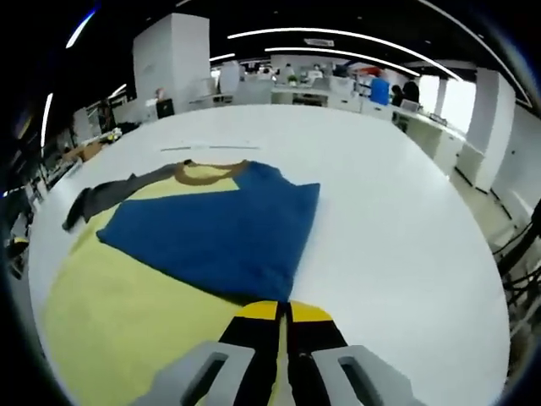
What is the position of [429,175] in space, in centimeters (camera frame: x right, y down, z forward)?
(32.7, -9.3, 28.3)

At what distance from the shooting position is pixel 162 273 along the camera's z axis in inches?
5.40

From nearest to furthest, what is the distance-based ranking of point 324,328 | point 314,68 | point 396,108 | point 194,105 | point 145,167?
point 324,328 < point 145,167 < point 396,108 < point 194,105 < point 314,68

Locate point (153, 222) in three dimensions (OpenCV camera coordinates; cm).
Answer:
(-15.3, 0.6, 17.8)

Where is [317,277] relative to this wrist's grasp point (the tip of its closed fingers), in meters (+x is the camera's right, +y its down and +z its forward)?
(0.019, -0.006, 0.012)

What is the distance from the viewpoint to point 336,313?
0.381ft

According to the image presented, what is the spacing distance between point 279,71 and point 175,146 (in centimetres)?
645.2

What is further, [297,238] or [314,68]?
[314,68]

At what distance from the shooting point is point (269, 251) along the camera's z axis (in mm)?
147

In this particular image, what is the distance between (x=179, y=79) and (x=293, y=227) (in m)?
3.003

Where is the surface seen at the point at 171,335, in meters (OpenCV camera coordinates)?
(-0.084, 0.090, 0.097)

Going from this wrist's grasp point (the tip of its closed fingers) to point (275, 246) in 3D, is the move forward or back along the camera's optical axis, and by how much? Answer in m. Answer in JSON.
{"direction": "forward", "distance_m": 0.024}

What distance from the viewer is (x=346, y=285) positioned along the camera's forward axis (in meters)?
0.133

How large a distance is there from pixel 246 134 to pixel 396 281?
423 mm

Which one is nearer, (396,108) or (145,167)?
(145,167)

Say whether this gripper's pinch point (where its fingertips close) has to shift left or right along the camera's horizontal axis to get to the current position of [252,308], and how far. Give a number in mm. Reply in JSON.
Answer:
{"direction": "left", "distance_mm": 27}

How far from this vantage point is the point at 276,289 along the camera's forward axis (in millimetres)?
120

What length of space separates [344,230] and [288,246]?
6.5cm

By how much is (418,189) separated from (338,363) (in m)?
0.303

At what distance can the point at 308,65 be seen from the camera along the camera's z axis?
435.3cm

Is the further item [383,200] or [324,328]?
[383,200]

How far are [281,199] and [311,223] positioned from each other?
0.046 m

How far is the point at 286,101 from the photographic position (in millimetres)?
3699

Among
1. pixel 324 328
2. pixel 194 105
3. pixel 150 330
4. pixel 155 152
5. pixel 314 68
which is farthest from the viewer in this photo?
pixel 314 68

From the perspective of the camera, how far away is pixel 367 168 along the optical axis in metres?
0.277

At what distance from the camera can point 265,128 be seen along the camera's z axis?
17.47 inches

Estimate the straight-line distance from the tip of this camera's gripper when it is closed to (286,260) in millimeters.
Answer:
25
